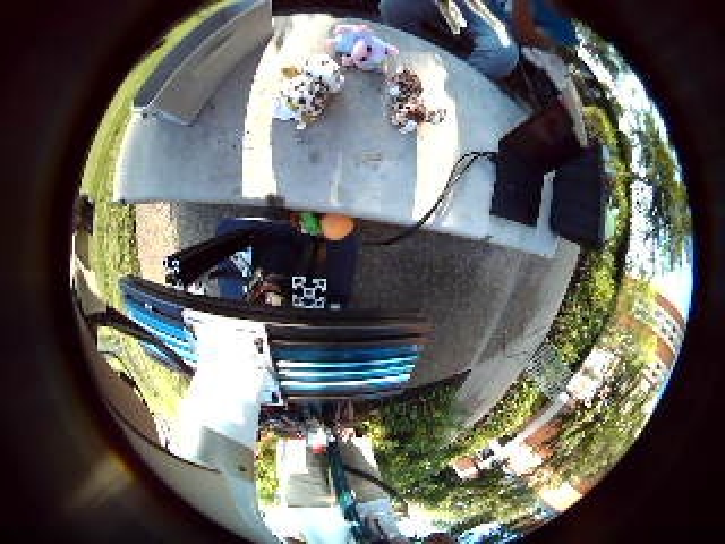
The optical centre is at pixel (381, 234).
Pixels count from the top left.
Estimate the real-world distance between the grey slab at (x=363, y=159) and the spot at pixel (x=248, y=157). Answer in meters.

0.244 meters

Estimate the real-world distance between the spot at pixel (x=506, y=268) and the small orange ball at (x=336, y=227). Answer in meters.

1.567 meters

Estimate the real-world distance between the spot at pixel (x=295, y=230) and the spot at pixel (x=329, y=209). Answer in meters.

0.205 meters

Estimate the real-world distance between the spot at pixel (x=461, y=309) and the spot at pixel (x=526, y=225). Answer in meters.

0.917 meters

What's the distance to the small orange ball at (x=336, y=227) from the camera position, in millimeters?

474 millimeters

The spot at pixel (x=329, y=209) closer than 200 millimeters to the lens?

no

